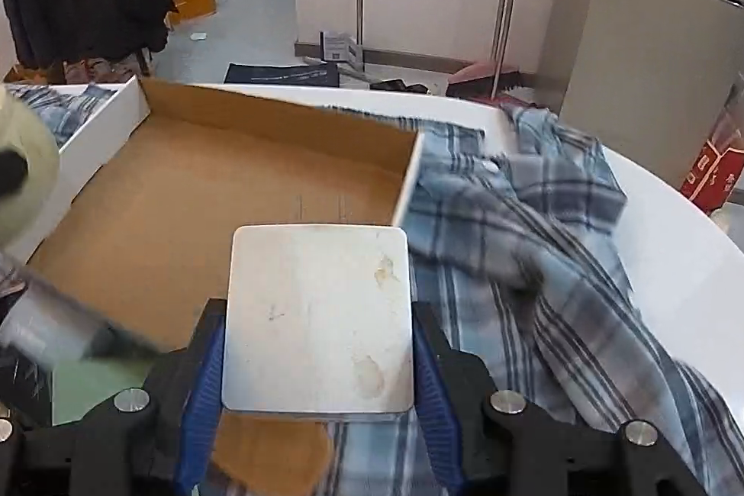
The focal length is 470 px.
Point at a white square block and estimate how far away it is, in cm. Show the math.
Location: (321, 300)
Edge pixels: (227, 320), (411, 323)
Apparent size = √((411 − 227)² + (323 − 320)²) = 184 px
Actual size ≈ 4.4 cm
Distance from the camera = focal length × actual size ÷ apparent size = 470 × 4.4 ÷ 184 = 11.2 cm
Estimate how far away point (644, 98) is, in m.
1.05
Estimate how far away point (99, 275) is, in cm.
28.2
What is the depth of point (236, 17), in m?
2.18
